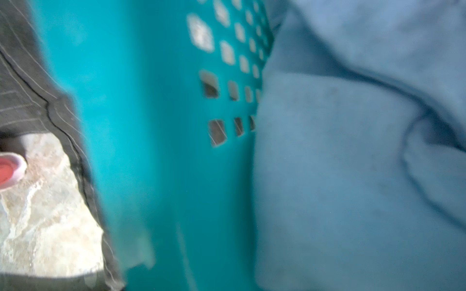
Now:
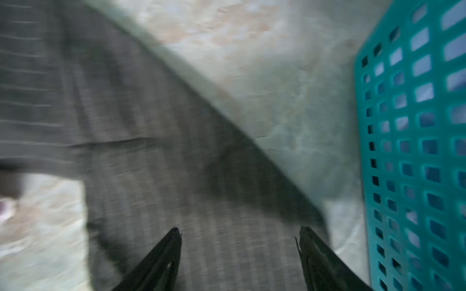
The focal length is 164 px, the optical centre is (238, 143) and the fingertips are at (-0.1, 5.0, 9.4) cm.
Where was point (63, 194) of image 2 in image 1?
[47, 145]
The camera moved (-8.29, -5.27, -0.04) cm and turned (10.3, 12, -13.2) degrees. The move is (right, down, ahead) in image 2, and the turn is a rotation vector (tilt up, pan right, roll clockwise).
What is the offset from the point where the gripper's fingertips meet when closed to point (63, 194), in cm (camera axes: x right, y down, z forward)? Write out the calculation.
In image 1: (47, 145)
Lens distortion: small
Without the rotation = (47, 145) rotated by (-10.3, -12, 13.2) degrees = (-56, 116)
Disparity in x = -56 − 63 = -119 px
Pixels from centre = -56 − 238 = -294 px
Depth = (focal length × move right − pixels from centre × move ahead) / disparity = (164 × (-8.29) − (-294) × (-0.04)) / (-119) = (-1359.56 − 11.76) / (-119) = -1371.32 / (-119) = 11.5 cm
Right of the camera ≈ -12.3 cm
Down from the camera ≈ 3.4 cm
From the fingertips = (right, down, depth) − fingertips = (-12.3, 3.4, 11.5) − (-0.1, 5.0, 9.4) = (-12.2, -1.6, 2.1) cm
If I closed now, would that point be between the fingertips? no
